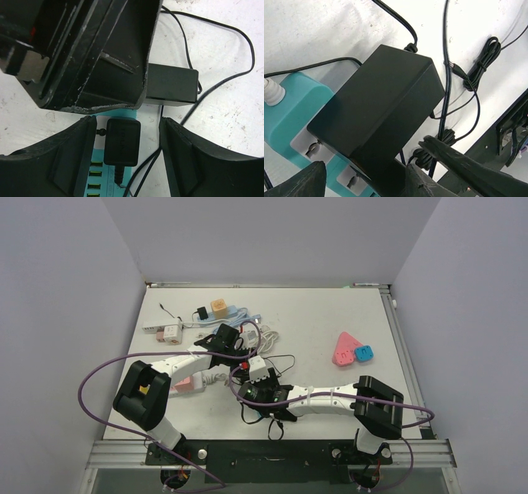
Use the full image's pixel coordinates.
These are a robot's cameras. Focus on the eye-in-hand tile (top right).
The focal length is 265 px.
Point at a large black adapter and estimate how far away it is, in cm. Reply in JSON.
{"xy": [379, 104], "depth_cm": 13.6}
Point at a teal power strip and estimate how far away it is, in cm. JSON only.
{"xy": [284, 112], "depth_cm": 14.9}
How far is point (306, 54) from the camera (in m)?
0.171
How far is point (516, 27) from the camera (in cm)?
32.9
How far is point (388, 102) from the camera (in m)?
0.135
